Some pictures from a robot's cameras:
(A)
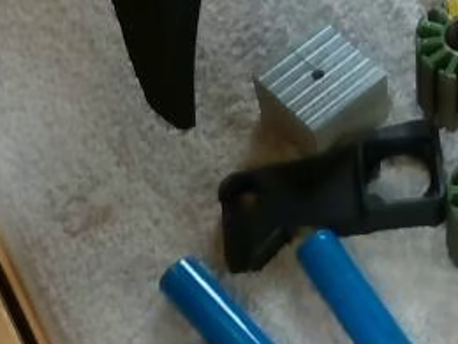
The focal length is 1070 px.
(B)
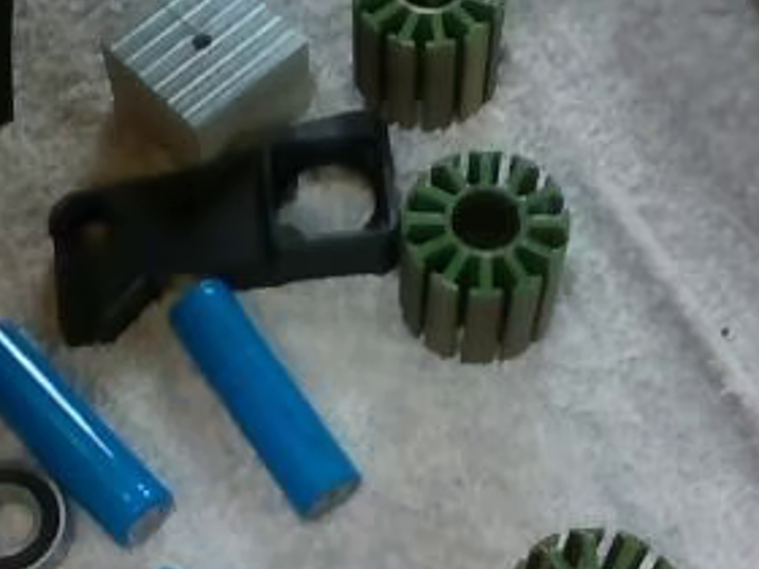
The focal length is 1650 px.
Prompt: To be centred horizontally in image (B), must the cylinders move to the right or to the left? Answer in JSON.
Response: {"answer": "right"}

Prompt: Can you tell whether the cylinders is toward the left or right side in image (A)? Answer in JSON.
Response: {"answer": "right"}

